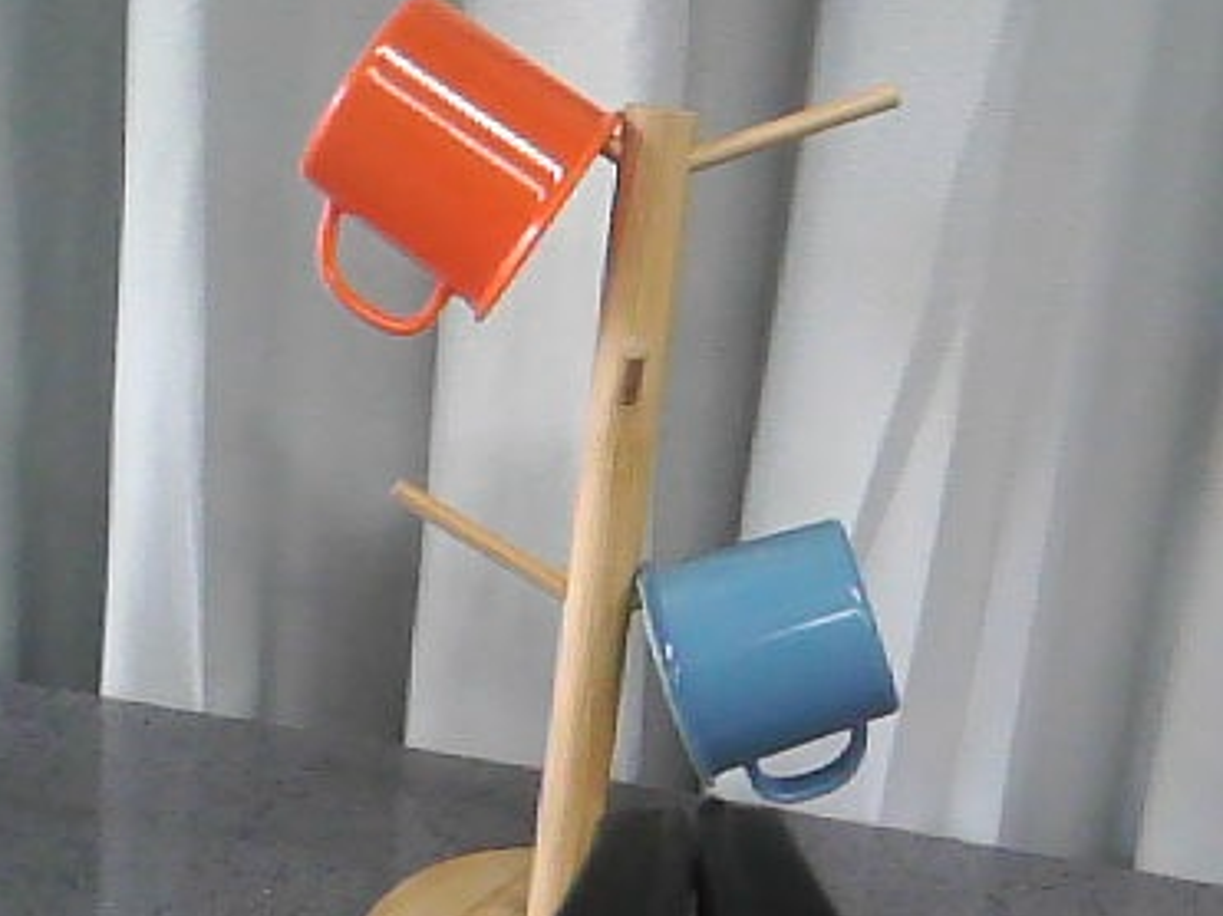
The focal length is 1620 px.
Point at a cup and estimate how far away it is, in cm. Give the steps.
Location: (759, 624)
Edges: (667, 698), (877, 641)
Span in pixels = sqrt((877 - 667)^2 + (698 - 641)^2) = 218 px
Actual span ≈ 6.7 cm
Distance = focal length * actual span / span in pixels = 1620 * 6.7 / 218 = 49.8 cm
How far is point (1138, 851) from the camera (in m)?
0.69
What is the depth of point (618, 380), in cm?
48.4
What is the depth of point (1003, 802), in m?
0.69
